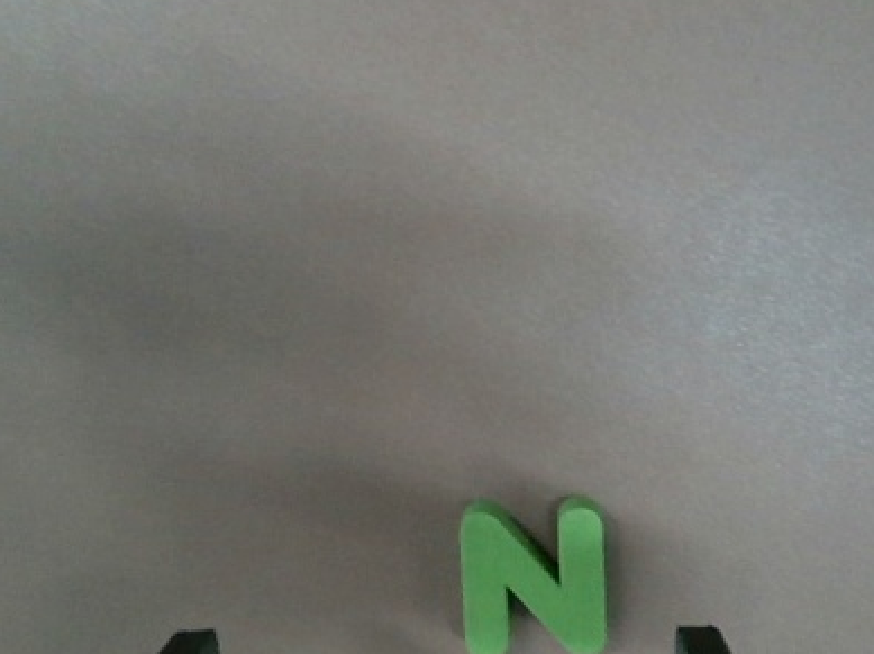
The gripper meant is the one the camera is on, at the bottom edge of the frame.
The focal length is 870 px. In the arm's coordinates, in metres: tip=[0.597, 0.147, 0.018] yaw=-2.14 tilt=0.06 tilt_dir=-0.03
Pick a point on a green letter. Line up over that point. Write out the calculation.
Green letter: at (533, 580)
Where the gripper would land: (455, 617)
Error right in the image ≈ 0.016 m
Error up in the image ≈ 0.008 m
Image right, in the arm's axes = (cos(yaw), sin(yaw)) = (cos(-2.14), sin(-2.14)) = (-0.539, -0.842)
Image up, in the arm's axes = (-sin(yaw), cos(yaw)) = (0.842, -0.539)
Move = error right * image right + error up * image up = 0.016 * (-0.539, -0.842) + 0.008 * (0.842, -0.539) = (-0.002, -0.018) m
Target = tip + move = (0.597, 0.147) + (-0.002, -0.018) = (0.595, 0.129) m
Distance to move = sqrt((-0.002)^2 + (-0.018)^2) = 0.018 m
Lined up already (within 0.02 m)? 0.018 < 0.02, so yes
